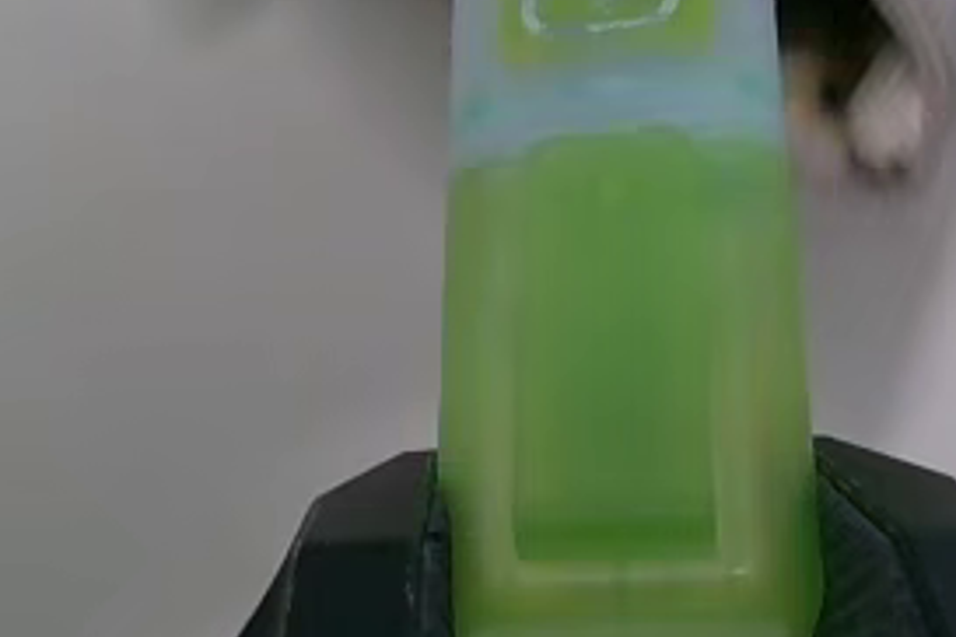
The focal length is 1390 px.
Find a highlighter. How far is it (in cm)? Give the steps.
Location: (628, 183)
Opposite edges: (452, 117), (781, 97)
Apparent size = sqrt((781 - 452)^2 + (117 - 97)^2) = 330 px
True size: about 2.5 cm
Depth = focal length * true size / apparent size = 1390 * 2.5 / 330 = 10.5 cm
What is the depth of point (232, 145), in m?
0.15
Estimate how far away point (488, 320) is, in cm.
9.7
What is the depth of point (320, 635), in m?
0.07
